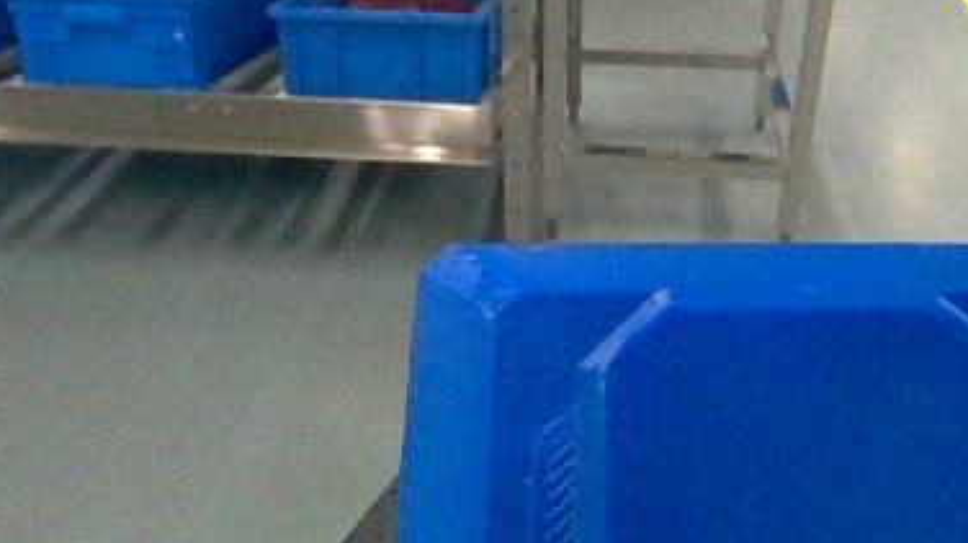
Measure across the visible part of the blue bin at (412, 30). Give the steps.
Real size: about 34.8 cm
Opposite edges: (278, 24), (492, 34)
Apparent size = sqrt((492 - 278)^2 + (34 - 24)^2) = 214 px
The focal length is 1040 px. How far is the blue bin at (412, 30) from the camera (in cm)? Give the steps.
Distance = focal length * real size / apparent size = 1040 * 34.8 / 214 = 169.1 cm
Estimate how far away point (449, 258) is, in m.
0.070
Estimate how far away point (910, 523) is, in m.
0.064
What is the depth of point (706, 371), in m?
0.064
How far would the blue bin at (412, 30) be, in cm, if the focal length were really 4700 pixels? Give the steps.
Distance = focal length * real size / apparent size = 4700 * 34.8 / 214 = 764.3 cm
